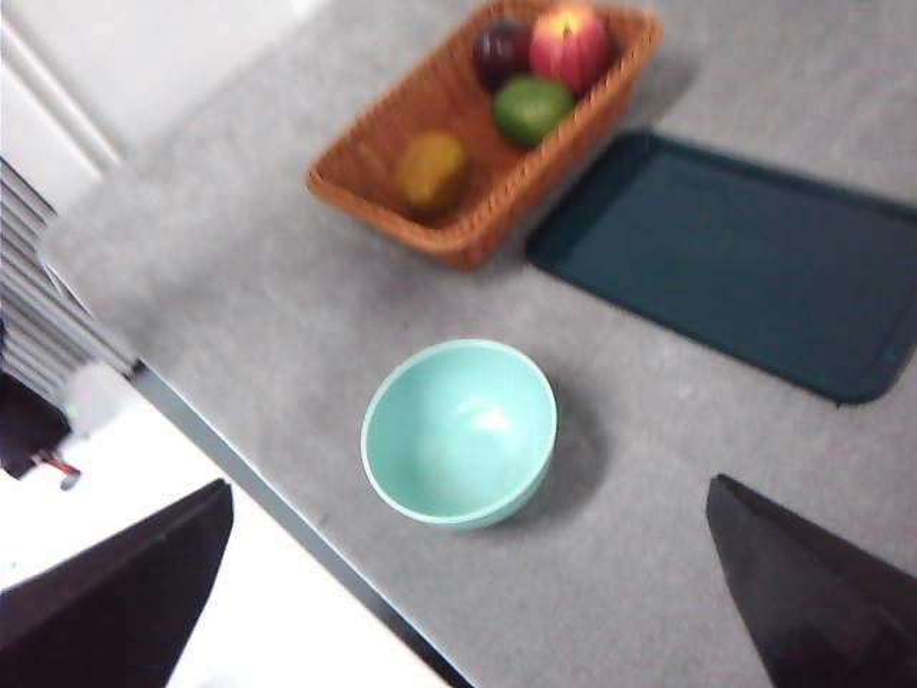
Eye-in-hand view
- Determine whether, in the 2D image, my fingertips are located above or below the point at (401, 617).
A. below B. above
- B.
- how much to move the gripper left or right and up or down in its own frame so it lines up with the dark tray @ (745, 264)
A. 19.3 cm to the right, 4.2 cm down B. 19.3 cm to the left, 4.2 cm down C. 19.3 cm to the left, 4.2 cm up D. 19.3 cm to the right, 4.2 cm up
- A.
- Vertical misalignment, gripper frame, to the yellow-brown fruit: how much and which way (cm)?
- 1.2 cm up
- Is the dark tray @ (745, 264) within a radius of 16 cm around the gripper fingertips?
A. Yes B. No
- B.
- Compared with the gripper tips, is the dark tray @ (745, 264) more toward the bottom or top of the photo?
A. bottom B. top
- B.
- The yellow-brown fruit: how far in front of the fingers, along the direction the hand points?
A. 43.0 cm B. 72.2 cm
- A.
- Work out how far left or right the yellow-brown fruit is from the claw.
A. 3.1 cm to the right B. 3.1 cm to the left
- B.
